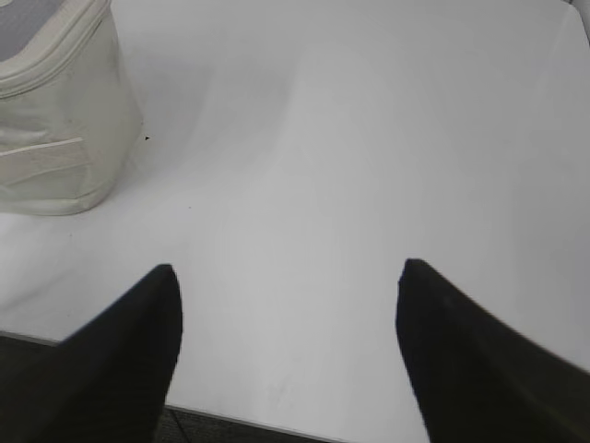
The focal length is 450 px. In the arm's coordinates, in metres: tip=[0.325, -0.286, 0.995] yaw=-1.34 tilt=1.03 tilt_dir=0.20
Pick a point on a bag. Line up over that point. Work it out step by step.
Bag: pixel (55, 130)
Going straight down, the gripper lands at: (274, 429)
Error right in the picture ≈ -0.147 m
Error up in the picture ≈ 0.165 m
Picture right, in the arm's axes = (cos(yaw), sin(yaw)) = (cos(-1.34), sin(-1.34)) = (0.229, -0.973)
Picture up, in the arm's axes = (-sin(yaw), cos(yaw)) = (0.973, 0.229)
Move = error right × picture right + error up × picture up = -0.147 × (0.229, -0.973) + 0.165 × (0.973, 0.229) = (0.127, 0.181) m
Goal = tip + move = (0.325, -0.286) + (0.127, 0.181) = (0.452, -0.105) m
Distance to move = √(0.127² + 0.181²) = 0.221 m
Lined up before moving (within 0.02 m)? 0.221 ≥ 0.02, so no
